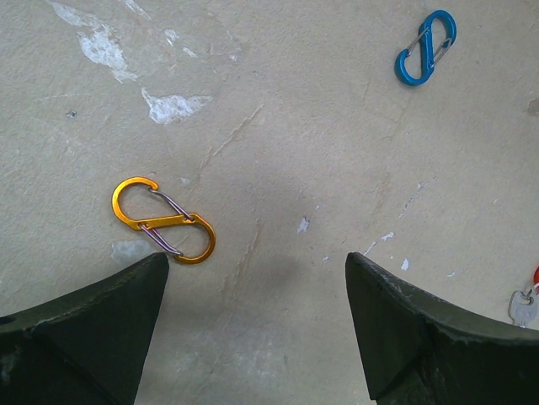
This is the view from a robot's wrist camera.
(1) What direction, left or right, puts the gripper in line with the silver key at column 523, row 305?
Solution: For the silver key at column 523, row 305, it's right.
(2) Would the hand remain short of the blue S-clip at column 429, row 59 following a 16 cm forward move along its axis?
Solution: no
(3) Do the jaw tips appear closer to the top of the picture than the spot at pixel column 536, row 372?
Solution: Yes.
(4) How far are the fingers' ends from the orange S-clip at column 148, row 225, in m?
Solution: My estimate: 0.050 m.
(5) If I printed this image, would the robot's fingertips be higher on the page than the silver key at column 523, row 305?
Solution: Yes.
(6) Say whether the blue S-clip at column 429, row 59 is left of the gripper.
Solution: no
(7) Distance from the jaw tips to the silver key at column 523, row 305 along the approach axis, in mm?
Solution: 18 mm in the pointing direction.
